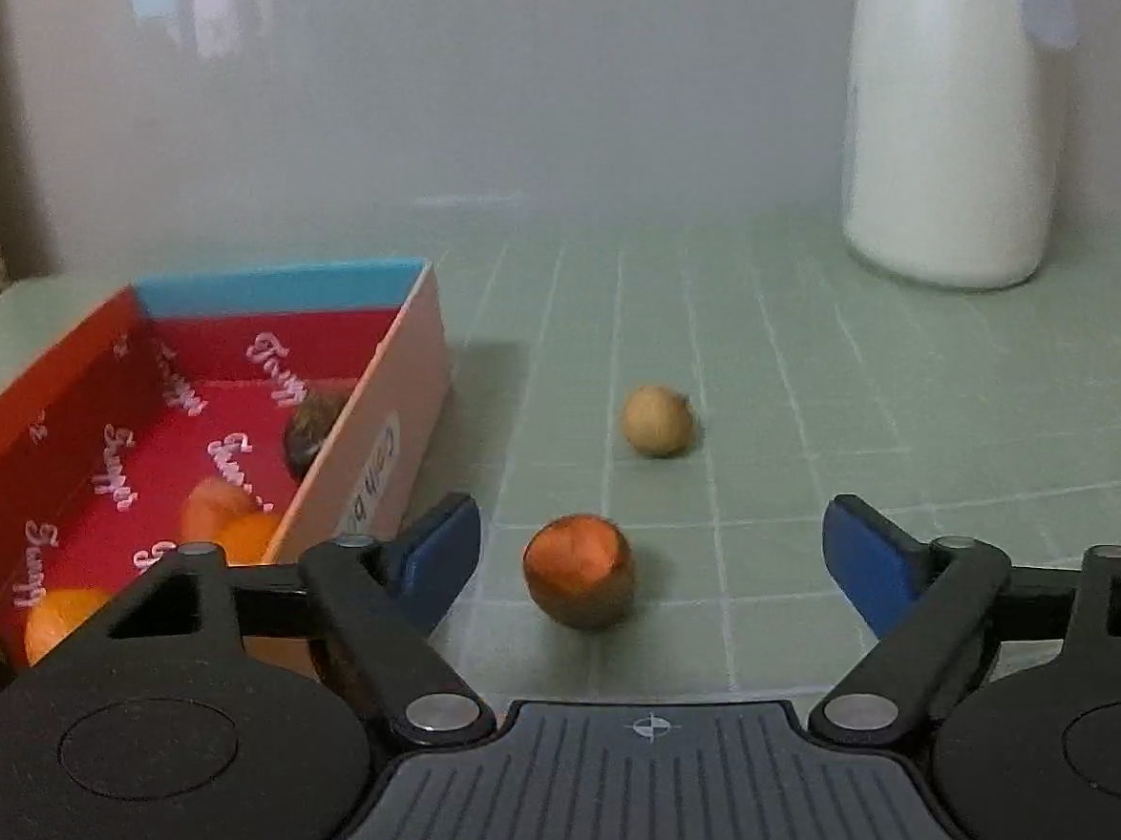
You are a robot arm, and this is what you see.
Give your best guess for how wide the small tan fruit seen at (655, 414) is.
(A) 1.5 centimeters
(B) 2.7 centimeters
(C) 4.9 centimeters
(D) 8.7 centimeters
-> B
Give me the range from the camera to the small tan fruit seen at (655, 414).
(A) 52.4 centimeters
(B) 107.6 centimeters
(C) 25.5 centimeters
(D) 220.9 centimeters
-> C
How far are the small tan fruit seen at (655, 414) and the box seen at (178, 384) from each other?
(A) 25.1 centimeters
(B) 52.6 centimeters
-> A
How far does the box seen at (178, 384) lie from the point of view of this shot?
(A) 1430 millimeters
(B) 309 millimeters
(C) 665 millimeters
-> B
